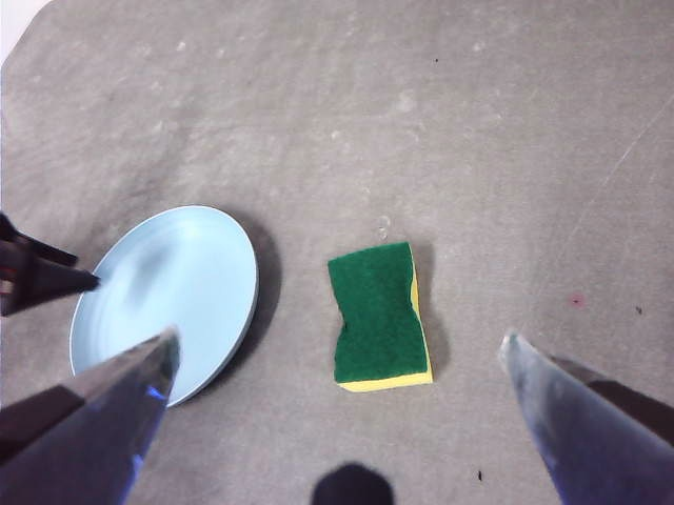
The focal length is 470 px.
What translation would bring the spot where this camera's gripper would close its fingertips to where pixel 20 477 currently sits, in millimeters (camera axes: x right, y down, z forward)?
(-50, 9, -60)

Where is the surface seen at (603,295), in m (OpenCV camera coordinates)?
(0.173, 0.030, 0.320)

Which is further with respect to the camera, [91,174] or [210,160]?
[91,174]

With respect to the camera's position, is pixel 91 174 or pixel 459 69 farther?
pixel 91 174

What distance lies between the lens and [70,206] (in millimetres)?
567

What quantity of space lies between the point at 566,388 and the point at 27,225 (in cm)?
64.8

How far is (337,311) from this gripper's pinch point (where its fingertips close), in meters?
0.253

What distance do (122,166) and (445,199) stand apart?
0.391m

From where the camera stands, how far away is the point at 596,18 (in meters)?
0.416

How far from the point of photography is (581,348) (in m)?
0.311

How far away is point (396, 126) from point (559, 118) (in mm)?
139

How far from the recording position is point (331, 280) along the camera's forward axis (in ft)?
1.203

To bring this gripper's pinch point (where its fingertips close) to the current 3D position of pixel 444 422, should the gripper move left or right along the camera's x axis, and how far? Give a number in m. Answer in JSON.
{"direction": "right", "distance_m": 0.067}

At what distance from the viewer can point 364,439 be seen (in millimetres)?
336

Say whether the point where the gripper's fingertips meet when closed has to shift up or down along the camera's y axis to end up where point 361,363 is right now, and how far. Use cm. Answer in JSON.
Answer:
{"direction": "down", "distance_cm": 5.2}

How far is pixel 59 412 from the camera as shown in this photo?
84mm

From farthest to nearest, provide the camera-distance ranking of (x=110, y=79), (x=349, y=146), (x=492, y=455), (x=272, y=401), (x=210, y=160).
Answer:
(x=110, y=79)
(x=210, y=160)
(x=349, y=146)
(x=272, y=401)
(x=492, y=455)

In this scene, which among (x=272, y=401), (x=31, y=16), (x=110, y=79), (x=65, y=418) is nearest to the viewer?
(x=65, y=418)

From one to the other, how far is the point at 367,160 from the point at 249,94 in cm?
18.8

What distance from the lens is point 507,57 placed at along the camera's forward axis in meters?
0.433

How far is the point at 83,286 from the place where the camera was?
0.426m

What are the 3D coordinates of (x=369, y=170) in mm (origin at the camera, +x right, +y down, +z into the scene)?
(22, -74, 435)

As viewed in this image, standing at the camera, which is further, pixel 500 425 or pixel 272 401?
pixel 272 401

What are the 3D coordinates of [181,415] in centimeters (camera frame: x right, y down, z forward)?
(-13.6, 13.6, 39.6)

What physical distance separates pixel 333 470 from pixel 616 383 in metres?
0.272

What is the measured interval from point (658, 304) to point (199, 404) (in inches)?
13.65

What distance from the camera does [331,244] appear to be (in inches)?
16.36
